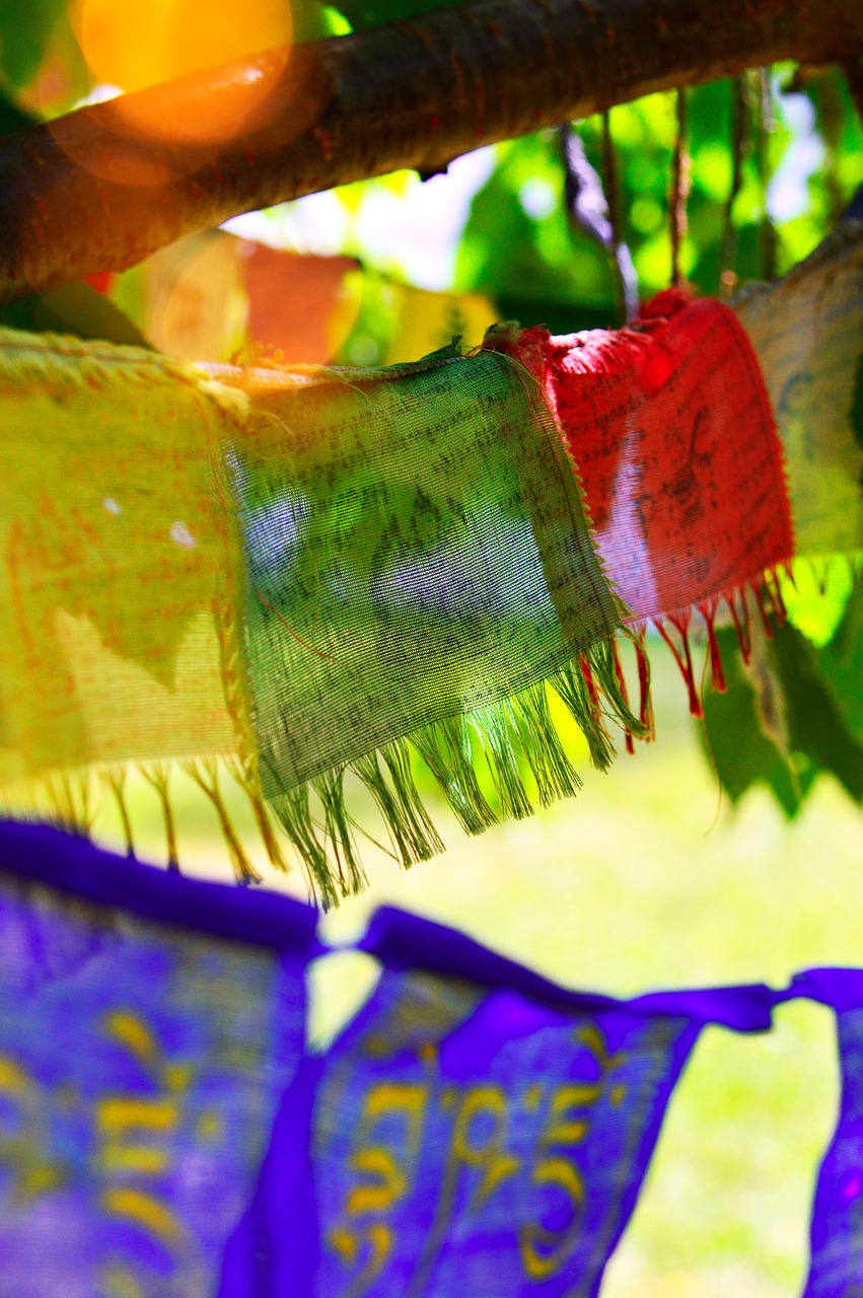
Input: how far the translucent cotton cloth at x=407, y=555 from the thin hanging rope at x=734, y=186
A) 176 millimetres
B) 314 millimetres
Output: B)
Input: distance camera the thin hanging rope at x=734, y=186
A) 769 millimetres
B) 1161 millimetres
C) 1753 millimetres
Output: A)
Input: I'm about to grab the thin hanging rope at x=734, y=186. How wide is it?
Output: 5 millimetres.
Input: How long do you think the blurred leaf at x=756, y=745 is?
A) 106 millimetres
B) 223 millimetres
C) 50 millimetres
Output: A)
